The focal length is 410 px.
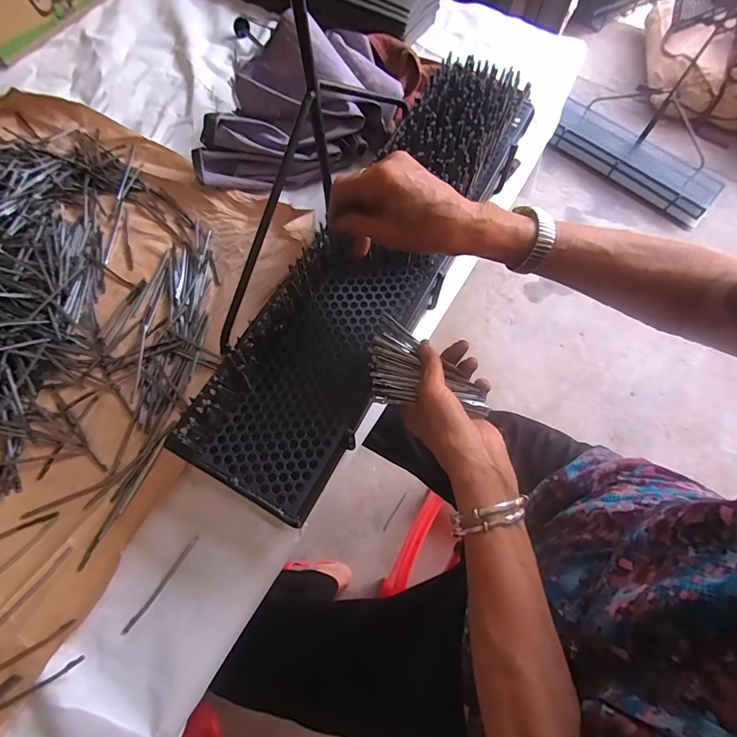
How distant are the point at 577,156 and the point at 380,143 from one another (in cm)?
111.9

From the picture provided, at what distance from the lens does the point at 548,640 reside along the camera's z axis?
0.283 metres

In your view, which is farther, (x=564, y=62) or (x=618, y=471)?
(x=564, y=62)

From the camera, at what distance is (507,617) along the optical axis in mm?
279

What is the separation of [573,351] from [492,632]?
102.8 cm

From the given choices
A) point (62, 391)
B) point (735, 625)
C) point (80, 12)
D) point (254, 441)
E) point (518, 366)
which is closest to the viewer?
point (735, 625)

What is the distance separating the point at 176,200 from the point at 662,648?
0.700 m

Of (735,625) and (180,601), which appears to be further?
(180,601)

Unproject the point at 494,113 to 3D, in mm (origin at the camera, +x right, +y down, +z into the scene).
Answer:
(151, -304, 484)

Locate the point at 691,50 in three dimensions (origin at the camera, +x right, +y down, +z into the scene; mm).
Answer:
(1119, -1100, 1407)

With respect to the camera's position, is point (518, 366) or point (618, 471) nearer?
point (618, 471)

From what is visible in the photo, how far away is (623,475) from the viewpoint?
1.435 ft

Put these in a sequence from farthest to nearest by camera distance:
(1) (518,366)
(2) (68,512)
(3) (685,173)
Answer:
1. (3) (685,173)
2. (1) (518,366)
3. (2) (68,512)

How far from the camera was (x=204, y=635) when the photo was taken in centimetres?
39.7

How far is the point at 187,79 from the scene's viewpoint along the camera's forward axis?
0.682 metres

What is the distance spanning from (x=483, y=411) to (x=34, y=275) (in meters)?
0.574

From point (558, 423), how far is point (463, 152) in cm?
85.3

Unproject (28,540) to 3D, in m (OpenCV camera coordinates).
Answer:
(-0.350, 0.177, 0.418)

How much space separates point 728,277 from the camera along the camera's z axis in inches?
12.84

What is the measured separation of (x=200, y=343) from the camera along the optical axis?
0.502m

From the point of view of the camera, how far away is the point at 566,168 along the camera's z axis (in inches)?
54.29

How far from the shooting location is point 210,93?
66.9 cm

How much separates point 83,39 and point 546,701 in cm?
110.6
